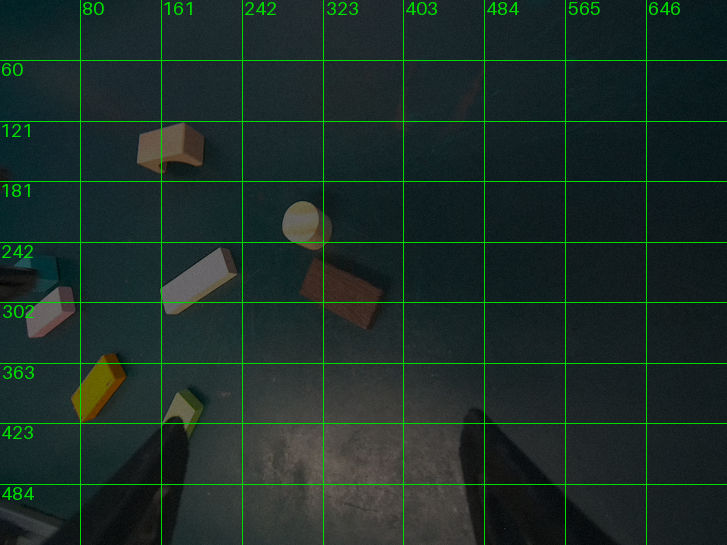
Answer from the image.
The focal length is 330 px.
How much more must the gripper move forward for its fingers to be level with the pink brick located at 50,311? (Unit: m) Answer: 0.241 metres
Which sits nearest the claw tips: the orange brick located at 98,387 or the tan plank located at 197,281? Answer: The tan plank
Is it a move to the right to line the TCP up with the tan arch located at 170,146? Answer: Nope
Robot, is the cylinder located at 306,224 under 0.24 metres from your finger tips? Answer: Yep
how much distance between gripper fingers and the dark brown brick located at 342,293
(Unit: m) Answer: 0.154 metres
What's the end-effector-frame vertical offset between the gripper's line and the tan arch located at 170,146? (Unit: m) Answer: Up by 0.021 metres
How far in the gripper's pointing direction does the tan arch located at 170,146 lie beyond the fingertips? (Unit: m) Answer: 0.263 metres
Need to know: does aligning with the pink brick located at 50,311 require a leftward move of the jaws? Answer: Yep
